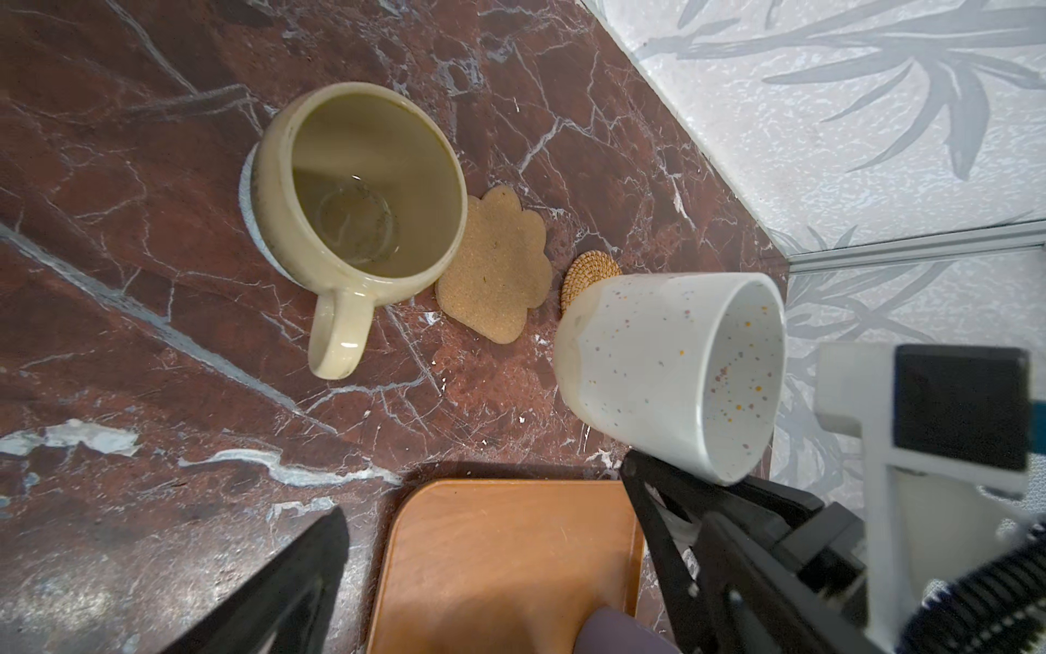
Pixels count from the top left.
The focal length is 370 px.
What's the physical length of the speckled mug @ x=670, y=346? About 118 millimeters.
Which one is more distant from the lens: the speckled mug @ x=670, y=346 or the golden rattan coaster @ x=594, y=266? The golden rattan coaster.
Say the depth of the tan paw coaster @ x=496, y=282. About 316 millimeters.
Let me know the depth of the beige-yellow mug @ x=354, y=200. About 242 millimeters.
